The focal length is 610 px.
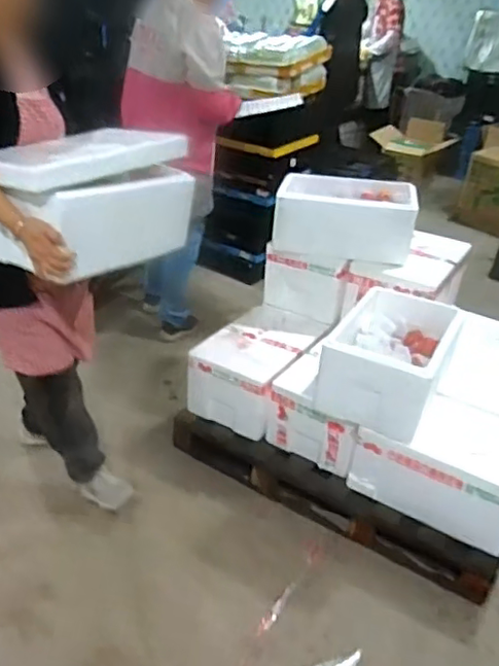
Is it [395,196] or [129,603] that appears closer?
[129,603]

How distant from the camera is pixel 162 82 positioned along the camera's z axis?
2.255 meters

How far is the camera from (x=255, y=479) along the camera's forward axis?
2024 mm

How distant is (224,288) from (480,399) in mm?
1149

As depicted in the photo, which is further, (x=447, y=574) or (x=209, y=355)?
(x=209, y=355)

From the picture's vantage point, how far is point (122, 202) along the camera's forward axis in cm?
142.4

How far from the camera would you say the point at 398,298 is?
1.933m

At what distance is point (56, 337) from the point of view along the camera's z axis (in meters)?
1.680

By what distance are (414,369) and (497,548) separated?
0.530 meters

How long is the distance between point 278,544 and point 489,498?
23.68 inches

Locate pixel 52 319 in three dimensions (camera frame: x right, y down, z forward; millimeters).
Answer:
(-538, -37, 1645)

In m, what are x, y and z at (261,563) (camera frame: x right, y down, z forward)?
(0.036, 0.668, 1.720)

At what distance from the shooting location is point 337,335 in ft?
5.817

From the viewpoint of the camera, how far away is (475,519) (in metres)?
1.639

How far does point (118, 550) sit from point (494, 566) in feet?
3.420

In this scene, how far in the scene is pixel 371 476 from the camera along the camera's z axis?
1779mm

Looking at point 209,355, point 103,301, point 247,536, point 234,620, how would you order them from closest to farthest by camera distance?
point 234,620
point 247,536
point 209,355
point 103,301

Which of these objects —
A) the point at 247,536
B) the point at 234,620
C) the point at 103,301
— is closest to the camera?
the point at 234,620

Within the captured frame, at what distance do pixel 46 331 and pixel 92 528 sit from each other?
2.022 feet

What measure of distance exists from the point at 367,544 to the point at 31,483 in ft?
3.606

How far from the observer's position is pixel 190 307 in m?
2.624

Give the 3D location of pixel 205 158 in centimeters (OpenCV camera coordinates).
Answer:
(-16.9, -64.5, 233.4)

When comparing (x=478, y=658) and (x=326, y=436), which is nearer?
(x=478, y=658)
